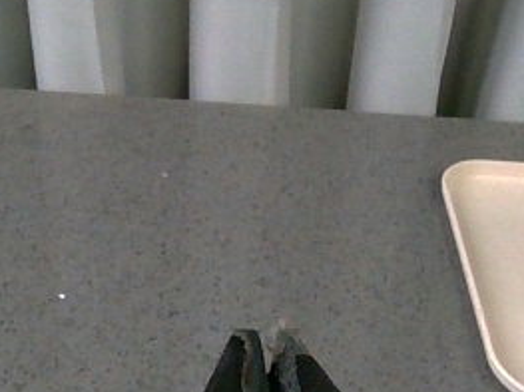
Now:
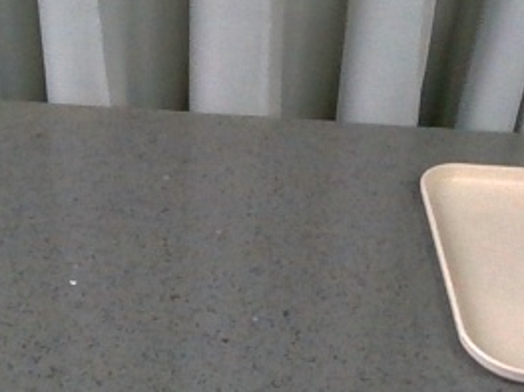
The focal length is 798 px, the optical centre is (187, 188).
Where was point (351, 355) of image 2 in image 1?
[369, 381]
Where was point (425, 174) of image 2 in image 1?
[446, 171]
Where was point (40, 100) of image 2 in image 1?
[29, 86]
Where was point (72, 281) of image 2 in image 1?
[61, 294]
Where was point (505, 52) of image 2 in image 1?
out of view
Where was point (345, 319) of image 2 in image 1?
[362, 339]
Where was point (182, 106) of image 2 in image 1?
[181, 91]
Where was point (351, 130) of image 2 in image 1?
[364, 121]
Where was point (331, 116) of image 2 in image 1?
[342, 104]
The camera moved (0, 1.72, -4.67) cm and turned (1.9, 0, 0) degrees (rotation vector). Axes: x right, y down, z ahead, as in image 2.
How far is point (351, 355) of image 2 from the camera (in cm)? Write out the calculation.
Same point in image 1: (369, 381)
Lens distortion: small
Without the rotation = (369, 381) rotated by (-1.9, 0, 0) degrees = (371, 409)
Parallax in y = 409 - 355 = 54 px
Pixels from centre = 409 - 188 = 221 px
Depth = (focal length * move down - pixels from centre * move ahead) / parallax = (798 * 1.72 - 221 * (-4.67)) / 54 = (1372.56 - (-1032.07)) / 54 = 2404.63 / 54 = 44.5 cm
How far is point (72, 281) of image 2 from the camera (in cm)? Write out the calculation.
Same point in image 1: (61, 294)
Lens distortion: small
Without the rotation = (61, 294) rotated by (-1.9, 0, 0) degrees = (60, 321)
Parallax in y = 321 - 281 = 40 px
Pixels from centre = 321 - 188 = 133 px
Depth = (focal length * move down - pixels from centre * move ahead) / parallax = (798 * 1.72 - 133 * (-4.67)) / 40 = (1372.56 - (-621.11)) / 40 = 1993.67 / 40 = 49.8 cm
